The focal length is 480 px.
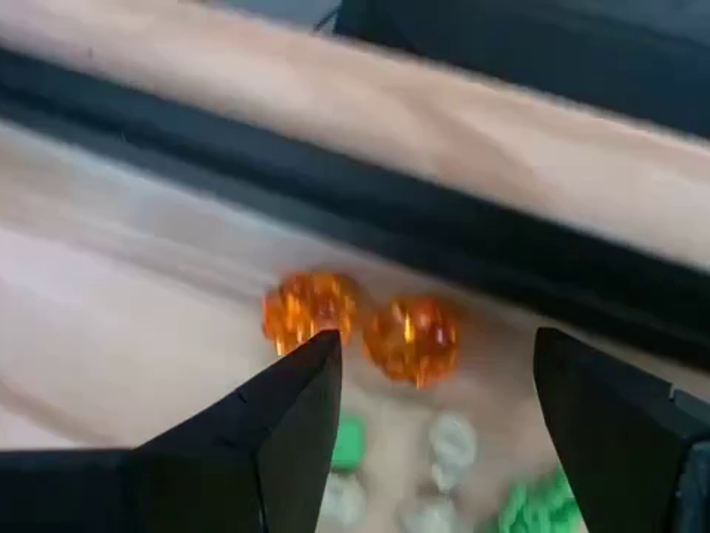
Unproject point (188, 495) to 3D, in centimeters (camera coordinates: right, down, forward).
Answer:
(-1.5, 2.1, 4.5)

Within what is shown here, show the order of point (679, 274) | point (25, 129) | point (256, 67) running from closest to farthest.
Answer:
point (679, 274) < point (256, 67) < point (25, 129)

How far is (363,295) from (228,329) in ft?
0.139

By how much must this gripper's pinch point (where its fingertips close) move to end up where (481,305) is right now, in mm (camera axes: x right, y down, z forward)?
(11, -9, 9)

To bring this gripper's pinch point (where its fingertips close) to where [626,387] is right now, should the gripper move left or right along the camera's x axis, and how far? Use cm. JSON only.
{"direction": "right", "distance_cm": 2.2}

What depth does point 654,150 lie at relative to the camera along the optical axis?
9.8 centimetres

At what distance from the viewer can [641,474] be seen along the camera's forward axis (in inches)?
2.49

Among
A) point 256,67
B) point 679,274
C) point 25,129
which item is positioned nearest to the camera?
point 679,274

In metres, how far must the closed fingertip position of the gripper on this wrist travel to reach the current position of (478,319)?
0.015

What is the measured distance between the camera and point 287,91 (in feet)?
0.373

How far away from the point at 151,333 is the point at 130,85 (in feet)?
0.231

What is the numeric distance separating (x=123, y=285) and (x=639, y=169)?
14.3cm

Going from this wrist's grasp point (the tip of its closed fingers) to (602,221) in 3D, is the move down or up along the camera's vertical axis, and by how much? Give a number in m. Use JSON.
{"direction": "up", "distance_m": 0.028}

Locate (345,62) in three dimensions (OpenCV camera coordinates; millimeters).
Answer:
(-2, -49, 116)

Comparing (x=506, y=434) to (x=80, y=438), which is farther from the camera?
(x=80, y=438)

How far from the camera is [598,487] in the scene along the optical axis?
0.245ft

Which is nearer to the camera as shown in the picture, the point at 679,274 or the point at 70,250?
the point at 679,274

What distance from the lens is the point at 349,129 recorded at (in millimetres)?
108

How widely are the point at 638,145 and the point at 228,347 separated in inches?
4.64

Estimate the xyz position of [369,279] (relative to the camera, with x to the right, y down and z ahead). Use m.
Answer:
(0.004, 0.003, 0.126)

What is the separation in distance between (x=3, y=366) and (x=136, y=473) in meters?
0.167

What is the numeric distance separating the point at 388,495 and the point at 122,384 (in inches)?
3.50

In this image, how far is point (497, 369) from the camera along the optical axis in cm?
11.8

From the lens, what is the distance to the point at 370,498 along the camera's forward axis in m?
0.133

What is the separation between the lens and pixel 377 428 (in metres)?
0.130

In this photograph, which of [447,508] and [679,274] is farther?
[447,508]

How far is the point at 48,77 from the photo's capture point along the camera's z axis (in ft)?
0.441
